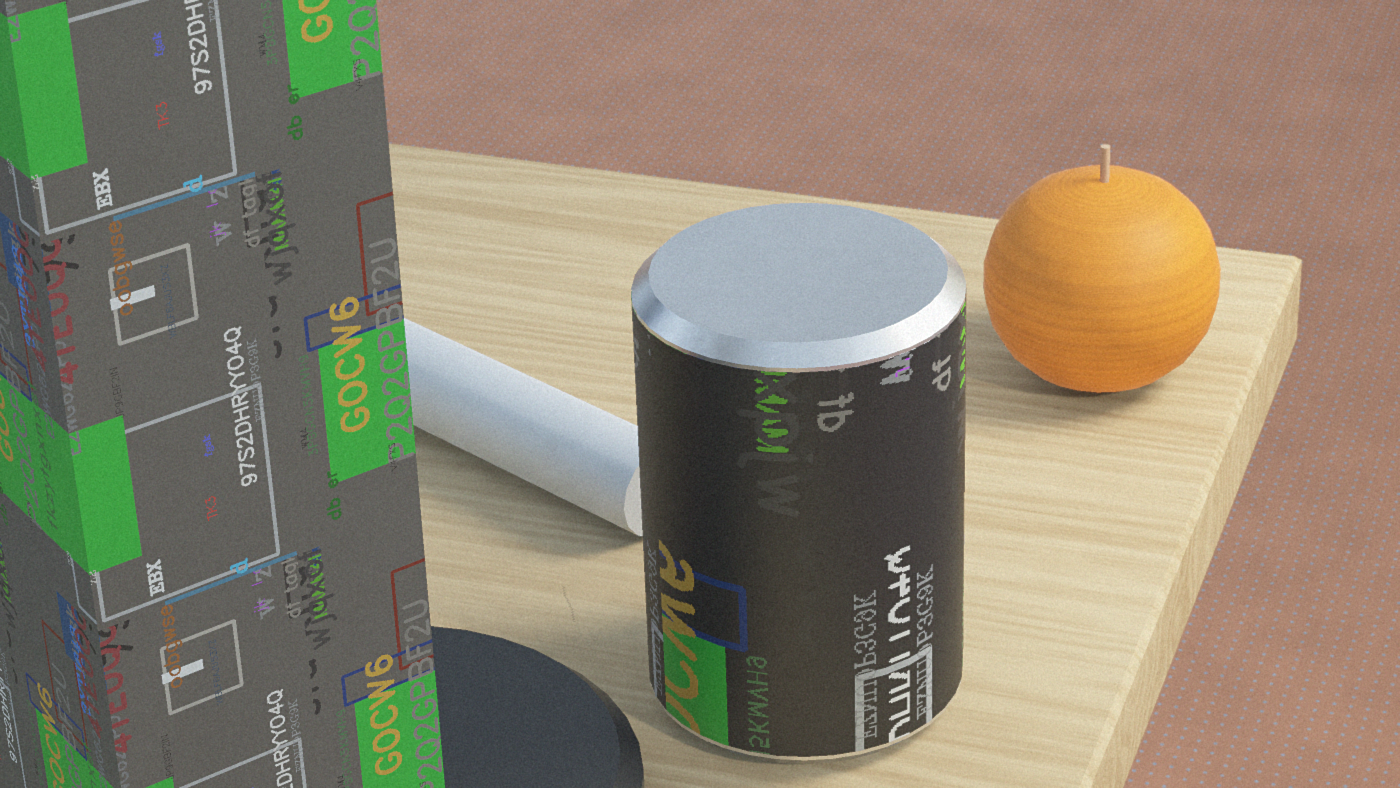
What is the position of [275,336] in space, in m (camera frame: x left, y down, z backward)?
(0.060, -0.008, -0.467)

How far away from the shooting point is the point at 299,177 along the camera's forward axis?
45.9 cm

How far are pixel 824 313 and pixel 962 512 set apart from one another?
0.068 meters

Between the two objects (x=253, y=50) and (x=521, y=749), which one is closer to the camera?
(x=253, y=50)

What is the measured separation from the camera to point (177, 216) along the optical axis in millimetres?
449

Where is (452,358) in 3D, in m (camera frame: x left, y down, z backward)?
(0.065, -0.009, -0.869)

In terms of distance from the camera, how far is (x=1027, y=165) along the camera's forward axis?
94.19 inches

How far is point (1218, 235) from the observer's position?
2287 millimetres

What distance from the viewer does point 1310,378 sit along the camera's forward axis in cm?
211.1

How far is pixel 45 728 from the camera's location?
1.654ft

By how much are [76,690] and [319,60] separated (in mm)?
103

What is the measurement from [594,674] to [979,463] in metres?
0.135

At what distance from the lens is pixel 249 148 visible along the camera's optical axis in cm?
45.2

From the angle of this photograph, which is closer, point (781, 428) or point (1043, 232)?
point (781, 428)

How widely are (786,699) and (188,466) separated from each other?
0.292m

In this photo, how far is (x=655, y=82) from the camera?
2.539 meters

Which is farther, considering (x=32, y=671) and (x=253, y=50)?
(x=32, y=671)
